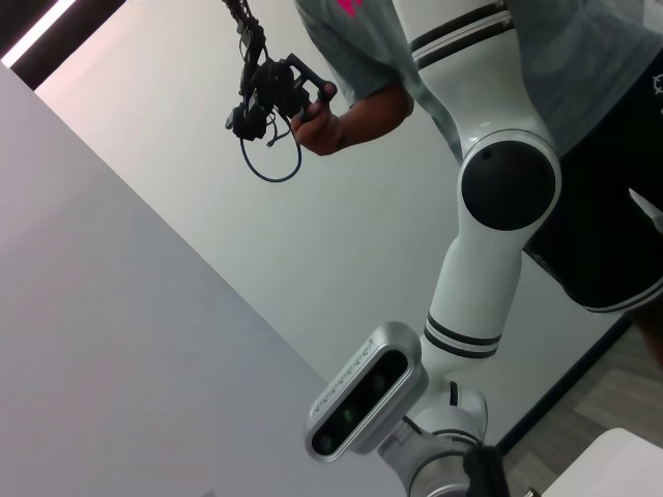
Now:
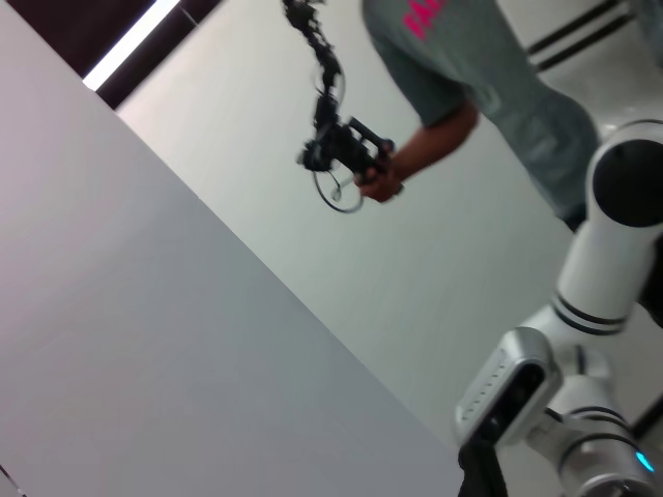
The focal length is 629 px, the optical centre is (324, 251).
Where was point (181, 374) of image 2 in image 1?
[104, 357]
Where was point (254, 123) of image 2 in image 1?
[185, 97]
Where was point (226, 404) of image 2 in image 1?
[150, 386]
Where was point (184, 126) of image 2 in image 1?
[112, 99]
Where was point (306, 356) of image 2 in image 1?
[232, 337]
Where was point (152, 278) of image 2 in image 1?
[72, 260]
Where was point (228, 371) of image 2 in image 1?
[152, 353]
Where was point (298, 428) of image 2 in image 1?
[225, 407]
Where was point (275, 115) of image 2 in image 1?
[207, 89]
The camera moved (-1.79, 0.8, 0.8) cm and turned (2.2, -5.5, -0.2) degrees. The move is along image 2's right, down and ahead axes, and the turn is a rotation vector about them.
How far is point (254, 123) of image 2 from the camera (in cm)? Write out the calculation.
Same point in image 1: (185, 97)
Lens distortion: small
Corrected for the turn = (185, 97) rotated by (-2.2, 5.5, 0.2) degrees = (249, 124)
Disparity in x = 249 - 254 = -5 px, too small to triangulate
Depth by eye ≈ 277.4 cm
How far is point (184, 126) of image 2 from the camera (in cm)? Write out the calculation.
Same point in image 1: (112, 99)
Lens distortion: small
Corrected for the turn = (112, 99) rotated by (-2.2, 5.5, 0.2) degrees = (179, 127)
Disparity in x = 179 - 184 = -5 px, too small to triangulate
Depth by eye ≈ 285.9 cm
